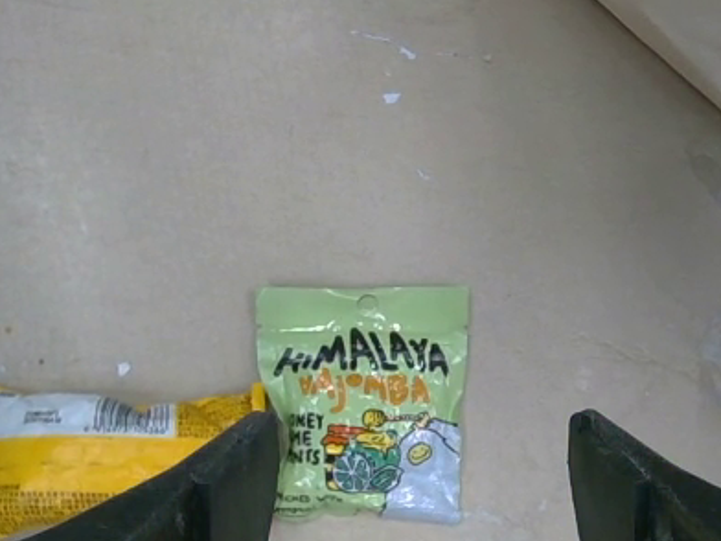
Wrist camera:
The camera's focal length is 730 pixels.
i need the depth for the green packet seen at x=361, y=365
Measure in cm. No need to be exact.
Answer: 30 cm
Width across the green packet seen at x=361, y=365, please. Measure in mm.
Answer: 78 mm
